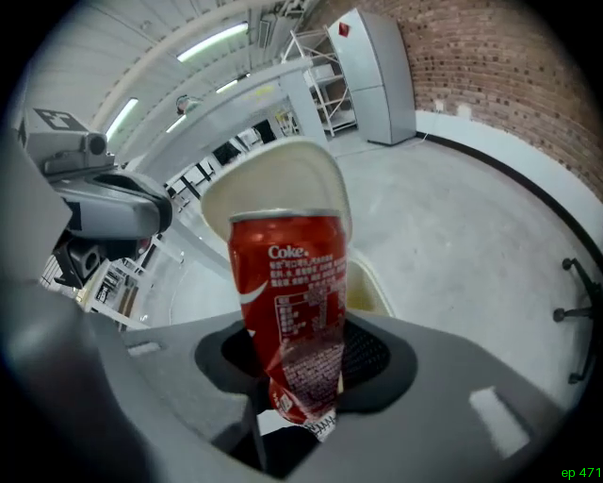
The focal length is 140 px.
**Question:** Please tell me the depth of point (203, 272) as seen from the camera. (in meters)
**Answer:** 1.120 m or so.

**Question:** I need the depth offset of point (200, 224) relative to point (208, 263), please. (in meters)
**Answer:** 1.384 m behind.

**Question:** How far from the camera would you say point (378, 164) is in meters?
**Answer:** Maybe 1.162 m.

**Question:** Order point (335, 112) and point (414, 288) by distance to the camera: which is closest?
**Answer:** Point (414, 288) is in front.

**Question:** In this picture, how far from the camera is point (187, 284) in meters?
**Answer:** Estimated at 1.120 m.

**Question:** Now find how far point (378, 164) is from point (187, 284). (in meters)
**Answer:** They're about 2.143 m apart.

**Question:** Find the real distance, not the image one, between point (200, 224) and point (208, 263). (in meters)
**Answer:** Estimated: 1.874 m.

